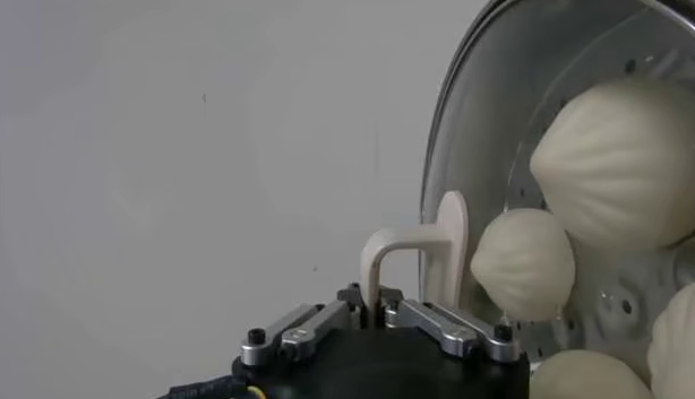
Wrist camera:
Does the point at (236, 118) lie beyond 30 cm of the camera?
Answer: Yes.
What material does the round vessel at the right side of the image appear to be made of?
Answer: Shiny metal
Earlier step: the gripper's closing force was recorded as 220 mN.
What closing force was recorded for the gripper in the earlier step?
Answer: 220 mN
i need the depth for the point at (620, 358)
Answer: 19.1 cm.
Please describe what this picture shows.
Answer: A robotic gripper holds a pale, curved handle at the side of a round, perforated container with several pleated white buns in it, against a plain light surface.
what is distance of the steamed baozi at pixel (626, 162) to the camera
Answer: 14.6 cm.
